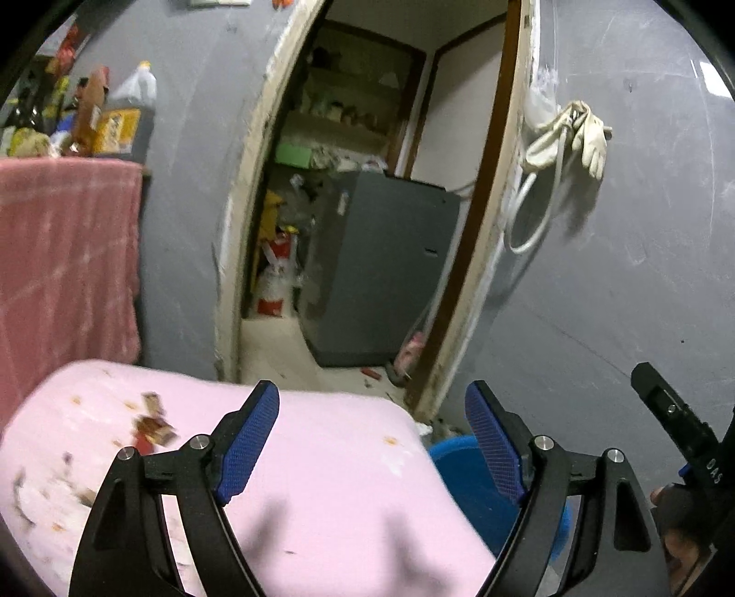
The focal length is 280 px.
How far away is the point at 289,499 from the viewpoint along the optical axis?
181mm

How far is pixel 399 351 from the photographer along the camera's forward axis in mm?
1341

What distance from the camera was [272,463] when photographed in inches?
8.30

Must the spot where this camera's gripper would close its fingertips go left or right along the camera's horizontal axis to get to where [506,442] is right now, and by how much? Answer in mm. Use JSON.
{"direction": "right", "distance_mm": 42}

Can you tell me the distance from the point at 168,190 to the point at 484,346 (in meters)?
1.060

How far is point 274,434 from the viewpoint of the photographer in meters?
0.244

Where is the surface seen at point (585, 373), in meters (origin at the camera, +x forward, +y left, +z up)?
(0.569, -0.569, -0.167)

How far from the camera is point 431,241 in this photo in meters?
1.169

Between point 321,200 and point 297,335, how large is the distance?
0.710 m

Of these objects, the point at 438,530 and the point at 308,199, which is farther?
the point at 308,199

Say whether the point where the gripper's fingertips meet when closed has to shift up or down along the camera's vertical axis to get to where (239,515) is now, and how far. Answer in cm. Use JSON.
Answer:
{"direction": "down", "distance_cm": 11.9}

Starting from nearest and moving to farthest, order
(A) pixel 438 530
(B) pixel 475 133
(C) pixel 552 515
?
1. (C) pixel 552 515
2. (A) pixel 438 530
3. (B) pixel 475 133

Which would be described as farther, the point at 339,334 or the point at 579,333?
the point at 339,334

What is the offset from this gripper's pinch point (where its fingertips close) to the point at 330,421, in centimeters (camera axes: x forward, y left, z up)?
(15.2, 4.1, -8.4)

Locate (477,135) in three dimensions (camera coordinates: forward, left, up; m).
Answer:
(1.072, -0.511, 0.821)

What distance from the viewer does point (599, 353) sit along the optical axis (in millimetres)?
538

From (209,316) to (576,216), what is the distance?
40.84 inches

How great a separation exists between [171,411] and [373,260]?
0.955 meters

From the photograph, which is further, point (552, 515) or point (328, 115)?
point (328, 115)

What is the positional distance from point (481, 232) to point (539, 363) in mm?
446

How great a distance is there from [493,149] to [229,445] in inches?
39.86

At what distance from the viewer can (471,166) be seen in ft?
3.678

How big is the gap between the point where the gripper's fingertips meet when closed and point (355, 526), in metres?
0.138

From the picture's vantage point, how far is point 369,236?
105.1cm

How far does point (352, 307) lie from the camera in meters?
1.157

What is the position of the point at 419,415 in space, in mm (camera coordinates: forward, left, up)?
(1048, -198, -415)

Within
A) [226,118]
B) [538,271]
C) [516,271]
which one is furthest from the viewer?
[516,271]
